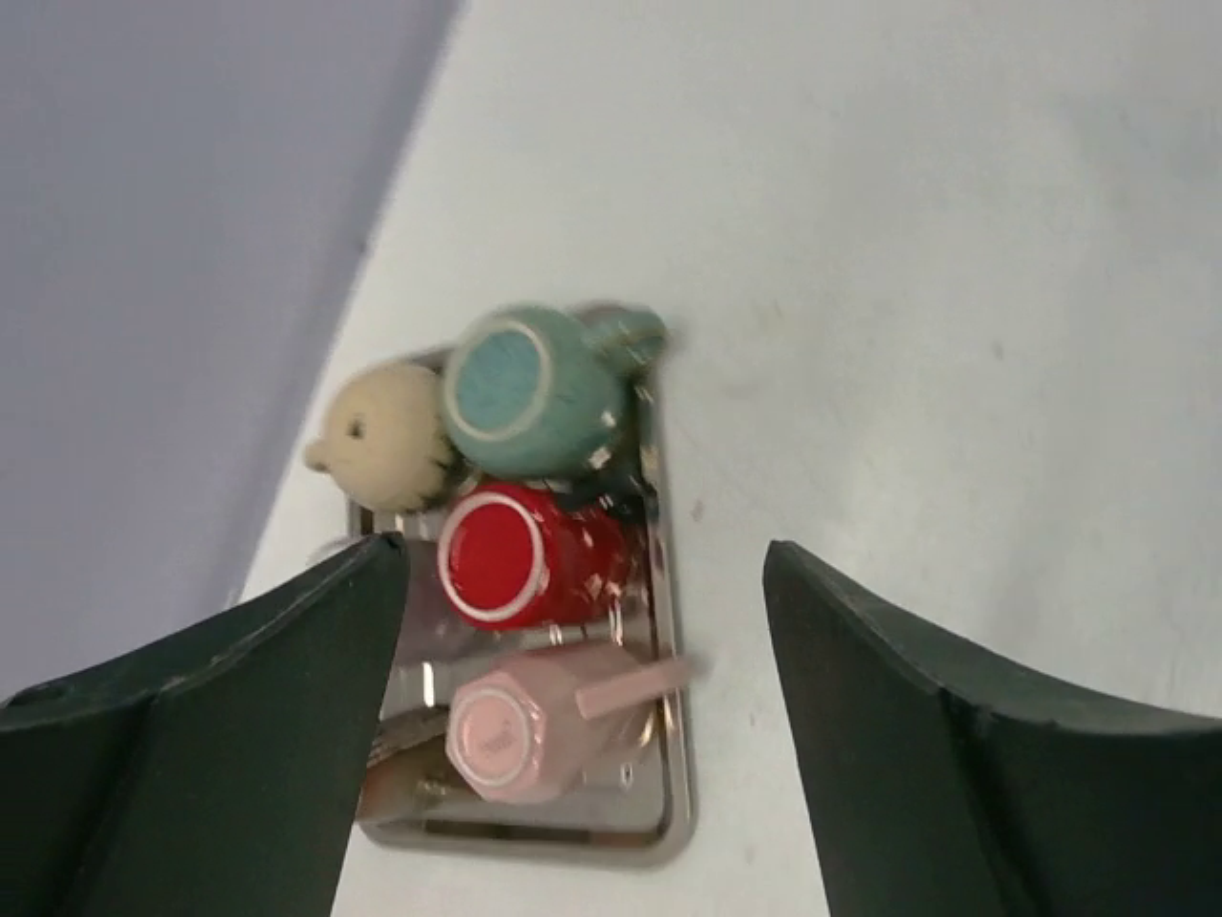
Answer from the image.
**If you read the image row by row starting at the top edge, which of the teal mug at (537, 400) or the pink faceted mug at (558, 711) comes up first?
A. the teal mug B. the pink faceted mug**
A

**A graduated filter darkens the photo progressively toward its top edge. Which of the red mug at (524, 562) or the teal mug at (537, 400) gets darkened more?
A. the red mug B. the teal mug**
B

